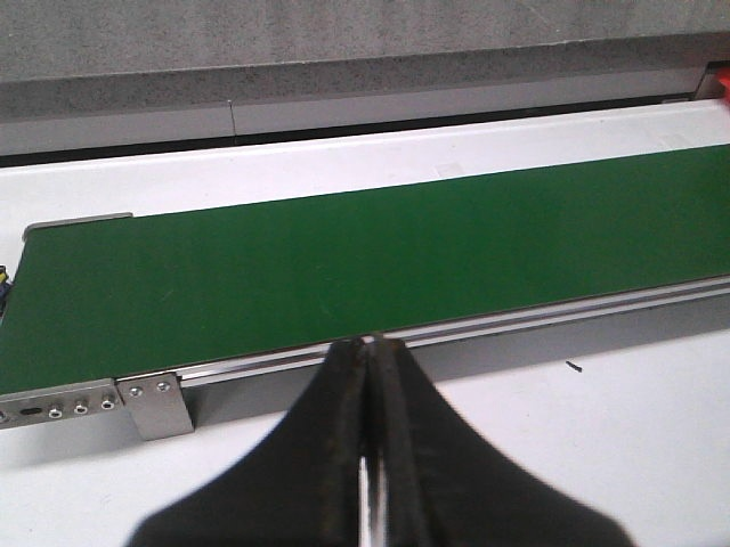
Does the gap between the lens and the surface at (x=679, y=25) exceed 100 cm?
No.
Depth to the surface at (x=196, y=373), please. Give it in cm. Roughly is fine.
35 cm.
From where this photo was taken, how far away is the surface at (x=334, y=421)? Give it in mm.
80 mm.
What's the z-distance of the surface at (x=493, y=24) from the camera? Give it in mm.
655 mm.
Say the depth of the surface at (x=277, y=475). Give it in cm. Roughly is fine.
7 cm.
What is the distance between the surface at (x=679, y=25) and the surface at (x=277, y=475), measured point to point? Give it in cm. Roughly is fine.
79 cm.
